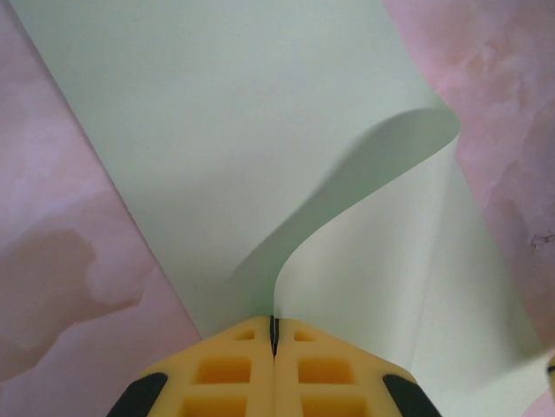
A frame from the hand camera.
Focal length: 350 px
Report the depth value at pixel (436, 159). -> 11 centimetres
Along the viewing direction, how far away is pixel (222, 89)? -> 10 centimetres
need distance pixel (347, 112) to pixel (436, 159) -> 3 centimetres
Estimate depth: pixel (126, 198). -> 9 centimetres
Camera distance of pixel (45, 327)? -> 8 centimetres
Distance of pixel (347, 112) from the lens? -> 11 centimetres
Range to pixel (42, 157)? -> 8 centimetres
